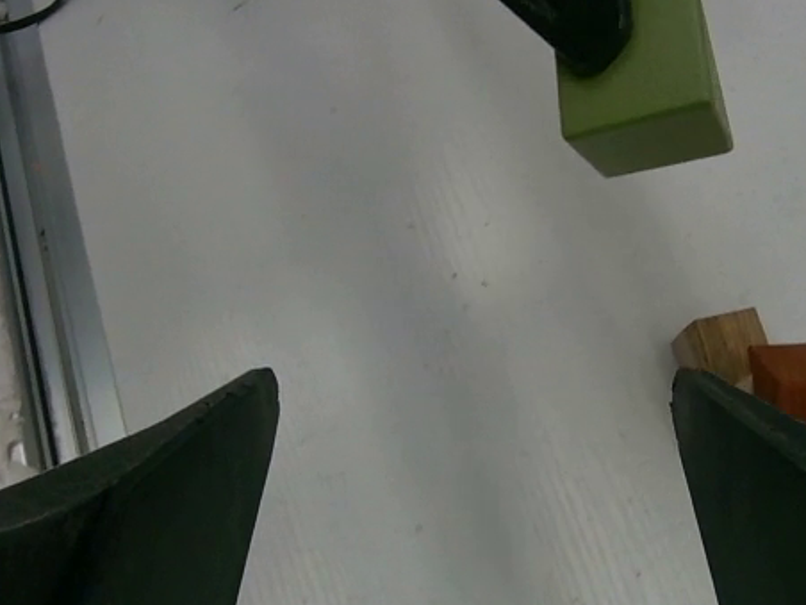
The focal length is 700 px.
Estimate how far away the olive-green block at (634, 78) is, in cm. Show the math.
Physical size ≈ 3.1 cm
Edges: (559, 95), (714, 60)
Apparent size = sqrt((714 - 559)^2 + (95 - 60)^2) = 159 px
Distance from the camera = focal length * physical size / apparent size = 700 * 3.1 / 159 = 13.6 cm
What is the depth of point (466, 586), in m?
0.31
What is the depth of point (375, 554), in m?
0.31
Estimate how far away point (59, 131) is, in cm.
38.6
